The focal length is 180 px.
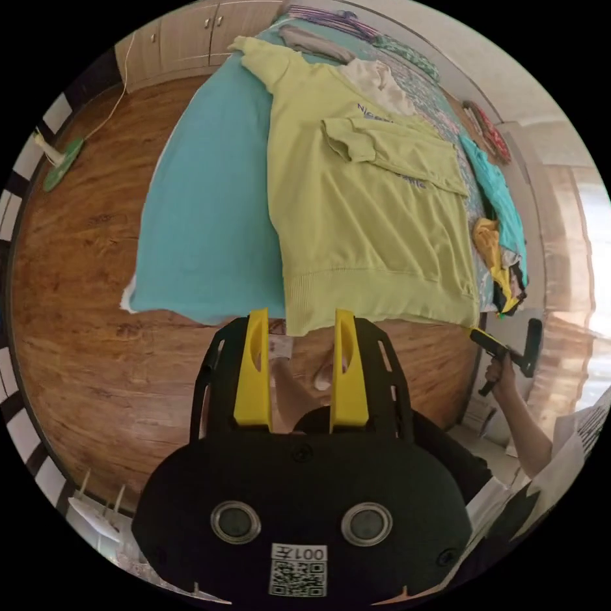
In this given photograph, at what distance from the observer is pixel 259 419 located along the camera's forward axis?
6.0cm

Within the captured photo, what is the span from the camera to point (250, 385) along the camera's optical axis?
0.234 ft

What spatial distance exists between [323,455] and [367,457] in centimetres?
1.4

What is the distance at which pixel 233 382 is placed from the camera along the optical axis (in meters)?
0.072

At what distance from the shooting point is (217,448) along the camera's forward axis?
0.142 ft

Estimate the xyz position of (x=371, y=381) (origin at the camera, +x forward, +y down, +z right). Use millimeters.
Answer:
(74, 34, 30)

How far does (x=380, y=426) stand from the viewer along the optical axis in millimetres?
56

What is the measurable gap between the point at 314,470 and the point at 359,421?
2.7 cm

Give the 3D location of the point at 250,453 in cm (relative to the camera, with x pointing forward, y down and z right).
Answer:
(4.3, 4.5, -1.7)

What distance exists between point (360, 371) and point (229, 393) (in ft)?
0.192

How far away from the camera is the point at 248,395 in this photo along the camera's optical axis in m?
0.068

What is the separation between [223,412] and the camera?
6.1 centimetres

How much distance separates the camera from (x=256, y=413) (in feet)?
0.202

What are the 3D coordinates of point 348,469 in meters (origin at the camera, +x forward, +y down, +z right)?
(0.039, 0.048, 0.013)

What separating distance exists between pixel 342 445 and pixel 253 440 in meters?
0.028

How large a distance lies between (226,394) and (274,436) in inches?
1.18

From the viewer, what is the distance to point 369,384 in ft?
0.238
